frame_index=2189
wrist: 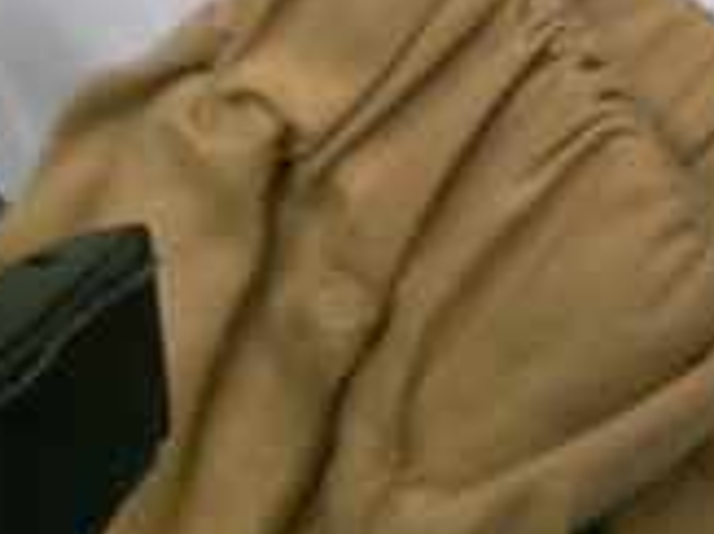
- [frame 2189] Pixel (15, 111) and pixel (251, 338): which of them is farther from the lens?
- Of pixel (15, 111) and pixel (251, 338), the camera is farther from pixel (15, 111).
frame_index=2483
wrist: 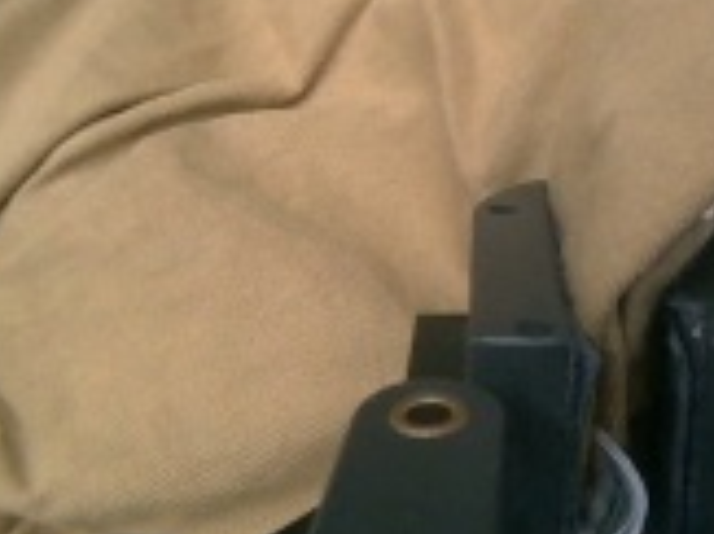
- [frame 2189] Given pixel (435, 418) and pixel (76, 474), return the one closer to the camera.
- Between pixel (435, 418) and pixel (76, 474), the lens is nearest to pixel (76, 474).
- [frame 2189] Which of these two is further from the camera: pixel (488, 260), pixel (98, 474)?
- Measured from the camera, the farther of pixel (488, 260) and pixel (98, 474) is pixel (488, 260).
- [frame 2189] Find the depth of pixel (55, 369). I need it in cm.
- Relative to the camera, pixel (55, 369) sits at a depth of 7.7 centimetres.
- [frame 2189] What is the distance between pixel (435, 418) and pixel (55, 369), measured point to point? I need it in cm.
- Taking depth into account, pixel (435, 418) and pixel (55, 369) are 4.6 centimetres apart.
